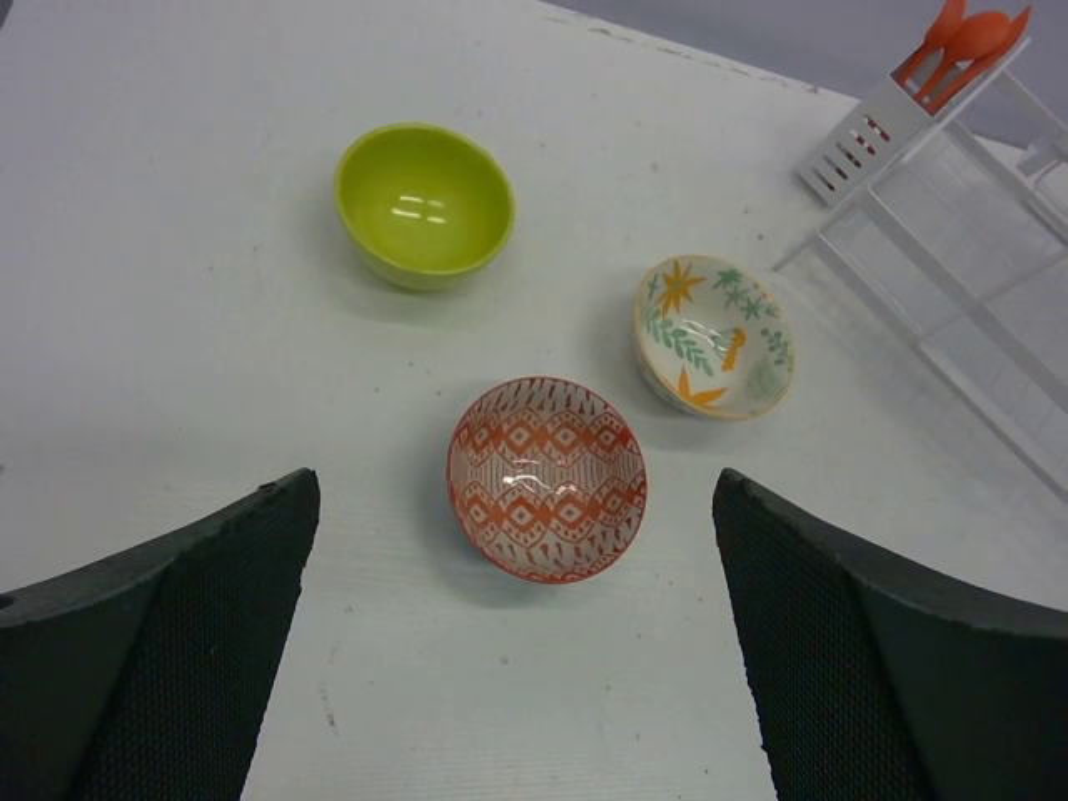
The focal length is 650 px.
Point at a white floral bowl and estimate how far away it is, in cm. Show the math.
Position in the image: (710, 326)
Edge pixels: (714, 257), (714, 416)
Apparent size = 416 - 257 = 159 px
True size ≈ 11.1 cm
Depth = focal length · true size / apparent size = 650 · 11.1 / 159 = 45.4 cm
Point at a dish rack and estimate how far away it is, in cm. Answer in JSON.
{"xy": [943, 229], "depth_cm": 62.7}
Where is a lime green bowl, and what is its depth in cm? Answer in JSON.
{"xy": [424, 199], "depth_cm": 43.7}
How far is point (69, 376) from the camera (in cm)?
35.4
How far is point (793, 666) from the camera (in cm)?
10.3
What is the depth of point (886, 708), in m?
0.076
